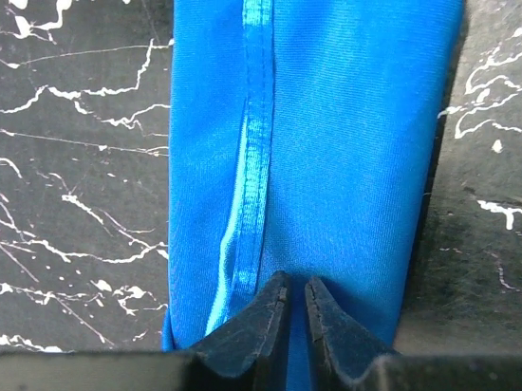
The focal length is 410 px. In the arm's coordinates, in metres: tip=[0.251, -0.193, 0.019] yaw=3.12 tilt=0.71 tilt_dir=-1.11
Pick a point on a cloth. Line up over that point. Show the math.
Cloth: pixel (308, 85)
Where the gripper would land: (305, 272)
Error right in the image ≈ 0.005 m
Error up in the image ≈ 0.067 m
Image right, in the arm's axes = (cos(yaw), sin(yaw)) = (cos(3.12), sin(3.12)) = (-1.000, 0.022)
Image up, in the arm's axes = (-sin(yaw), cos(yaw)) = (-0.022, -1.000)
Move = error right × image right + error up × image up = 0.005 × (-1.000, 0.022) + 0.067 × (-0.022, -1.000) = (-0.006, -0.067) m
Target = tip + move = (0.251, -0.193) + (-0.006, -0.067) = (0.245, -0.260) m
Distance to move = √((-0.006)² + (-0.067)²) = 0.067 m
Lined up before the move (within 0.02 m)? 0.067 ≥ 0.02, so no
